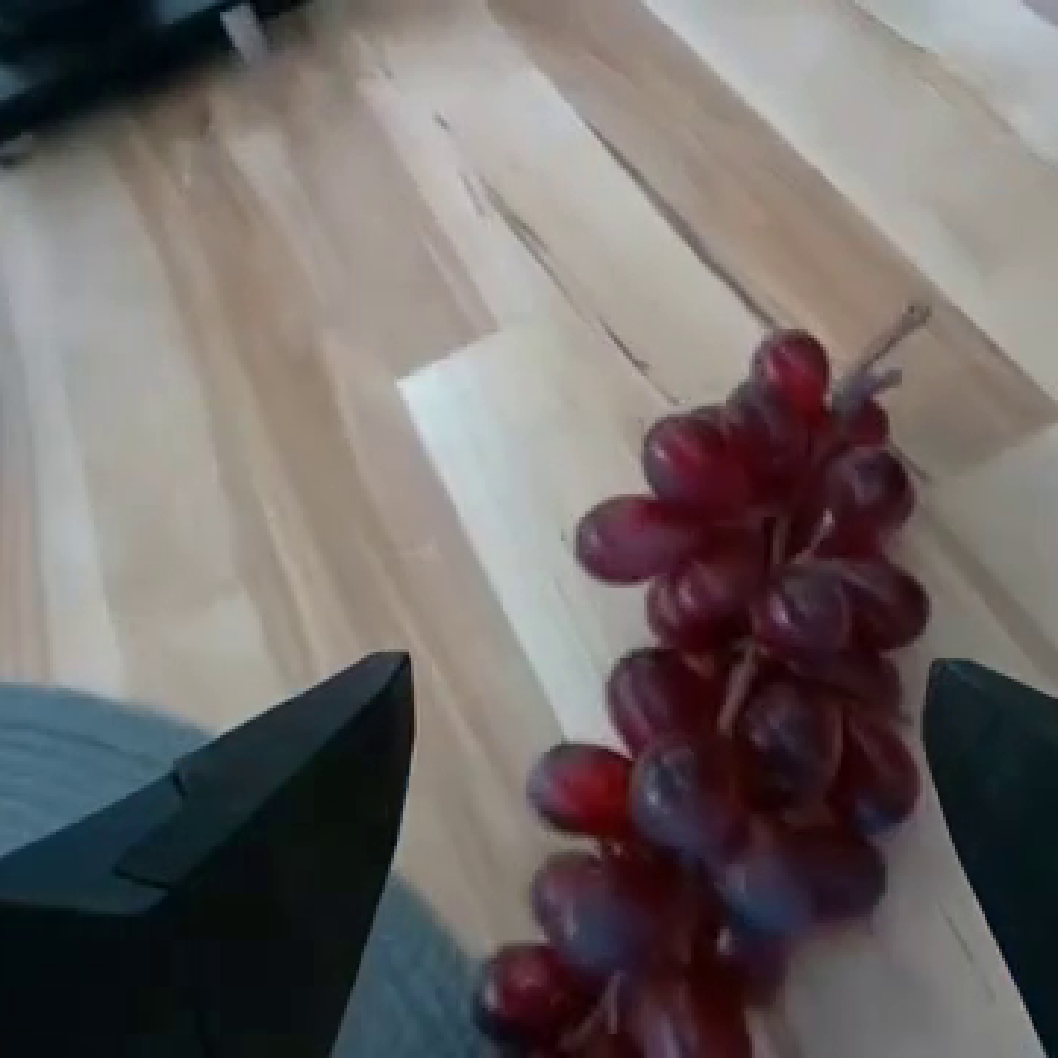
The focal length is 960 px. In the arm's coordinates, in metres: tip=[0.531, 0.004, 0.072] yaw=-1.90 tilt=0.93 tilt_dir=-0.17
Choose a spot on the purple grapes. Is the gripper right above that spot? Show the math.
Purple grapes: pixel (750, 692)
Going straight down, the gripper lands at: (729, 805)
Gap right in the picture ≈ 0.005 m
Gap up in the picture ≈ 0.021 m
Picture right, in the arm's axes = (cos(yaw), sin(yaw)) = (cos(-1.90), sin(-1.90)) = (-0.323, -0.946)
Picture up, in the arm's axes = (-sin(yaw), cos(yaw)) = (0.946, -0.323)
Move = gap right × picture right + gap up × picture up = 0.005 × (-0.323, -0.946) + 0.021 × (0.946, -0.323) = (0.018, -0.012) m
Target = tip + move = (0.531, 0.004) + (0.018, -0.012) = (0.549, -0.008) m
Distance to move = √(0.018² + (-0.012)²) = 0.022 m
Lined up (within 0.02 m)? 0.022 ≥ 0.02, so no
